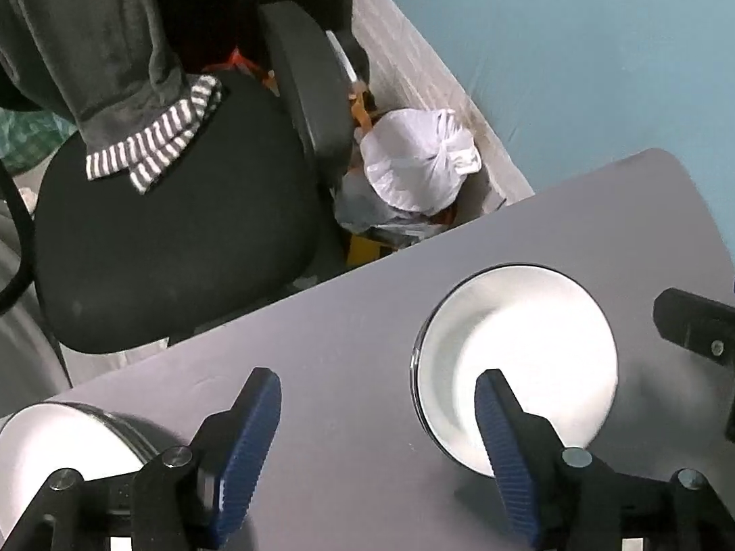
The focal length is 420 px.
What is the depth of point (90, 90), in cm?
48.5
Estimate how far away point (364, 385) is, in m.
0.26
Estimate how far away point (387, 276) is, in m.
0.28
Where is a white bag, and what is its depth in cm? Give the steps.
Position in the image: (420, 155)
Endpoints: (385, 115), (453, 200)
Size in pixels = sqrt((453 - 385)^2 + (200 - 115)^2) = 109 px
True size: about 18.9 cm
Depth = focal length * true size / size in pixels = 420 * 18.9 / 109 = 72.8 cm
